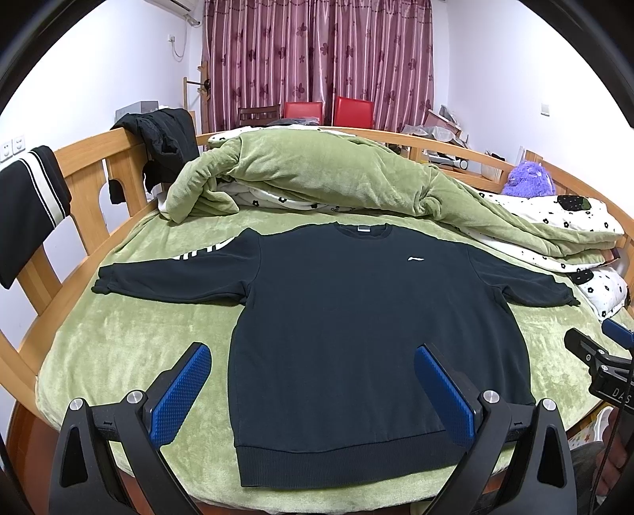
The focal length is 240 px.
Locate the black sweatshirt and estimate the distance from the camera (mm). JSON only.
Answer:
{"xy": [357, 337], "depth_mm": 389}

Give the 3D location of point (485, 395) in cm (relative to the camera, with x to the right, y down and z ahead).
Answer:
(6.3, 4.3, 6.5)

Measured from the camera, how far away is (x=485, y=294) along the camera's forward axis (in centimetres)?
46.8

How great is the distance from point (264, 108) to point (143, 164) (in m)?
1.686

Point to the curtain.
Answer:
(317, 60)

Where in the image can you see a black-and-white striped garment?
[32,206]

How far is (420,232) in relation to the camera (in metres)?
0.694

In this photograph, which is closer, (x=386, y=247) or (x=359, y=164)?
(x=386, y=247)

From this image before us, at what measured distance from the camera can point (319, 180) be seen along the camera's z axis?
0.697m

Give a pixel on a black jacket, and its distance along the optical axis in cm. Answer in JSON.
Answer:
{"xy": [167, 139], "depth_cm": 63.1}

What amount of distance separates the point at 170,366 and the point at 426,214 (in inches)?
34.13

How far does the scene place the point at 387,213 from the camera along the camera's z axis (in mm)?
785

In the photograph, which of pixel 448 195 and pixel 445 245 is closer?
pixel 445 245

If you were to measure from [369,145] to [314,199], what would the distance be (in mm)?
317

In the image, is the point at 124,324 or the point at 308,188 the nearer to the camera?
the point at 124,324

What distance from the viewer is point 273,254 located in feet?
1.834

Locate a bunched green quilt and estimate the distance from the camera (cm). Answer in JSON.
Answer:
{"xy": [317, 174], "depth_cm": 69.2}

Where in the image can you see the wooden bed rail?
(79, 159)

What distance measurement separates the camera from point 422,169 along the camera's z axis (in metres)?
0.765

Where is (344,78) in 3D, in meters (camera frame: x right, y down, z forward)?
(0.296, -1.882, 1.751)

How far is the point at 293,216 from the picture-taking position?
2.497ft

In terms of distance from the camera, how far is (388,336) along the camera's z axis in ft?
1.283

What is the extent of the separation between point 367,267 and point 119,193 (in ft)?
2.939
